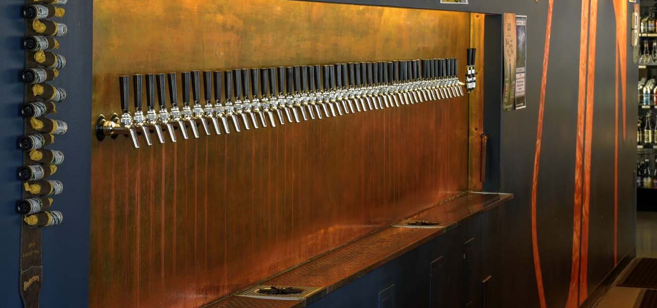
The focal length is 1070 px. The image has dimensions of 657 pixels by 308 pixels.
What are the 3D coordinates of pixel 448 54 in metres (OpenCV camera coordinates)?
(0.60, -0.50, 5.37)

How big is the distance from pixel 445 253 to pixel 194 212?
1.74 meters

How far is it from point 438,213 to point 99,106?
8.32ft

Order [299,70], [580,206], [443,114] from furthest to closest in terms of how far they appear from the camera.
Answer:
1. [580,206]
2. [443,114]
3. [299,70]

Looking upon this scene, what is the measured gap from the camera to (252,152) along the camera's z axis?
364cm

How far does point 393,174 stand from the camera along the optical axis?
15.8 ft

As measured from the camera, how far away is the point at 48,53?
2289 millimetres

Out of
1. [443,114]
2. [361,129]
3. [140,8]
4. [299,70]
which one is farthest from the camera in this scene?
[443,114]

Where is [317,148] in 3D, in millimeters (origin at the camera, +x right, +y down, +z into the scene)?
(-40, -19, 4102)

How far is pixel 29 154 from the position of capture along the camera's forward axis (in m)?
2.26

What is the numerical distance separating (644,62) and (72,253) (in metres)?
10.2

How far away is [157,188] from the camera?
311 cm

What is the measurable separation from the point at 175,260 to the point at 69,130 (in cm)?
88

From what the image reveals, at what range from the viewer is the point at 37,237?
2.31m

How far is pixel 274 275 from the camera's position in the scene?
12.5 ft

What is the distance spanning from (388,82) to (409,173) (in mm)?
629

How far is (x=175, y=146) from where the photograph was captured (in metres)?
3.18

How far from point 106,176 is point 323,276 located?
1145 millimetres

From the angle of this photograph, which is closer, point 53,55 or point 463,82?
point 53,55

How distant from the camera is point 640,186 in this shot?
38.4 ft

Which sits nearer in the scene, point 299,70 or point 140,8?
point 140,8

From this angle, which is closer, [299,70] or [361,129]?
[299,70]

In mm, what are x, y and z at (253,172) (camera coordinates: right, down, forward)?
(-255, 62, 3646)
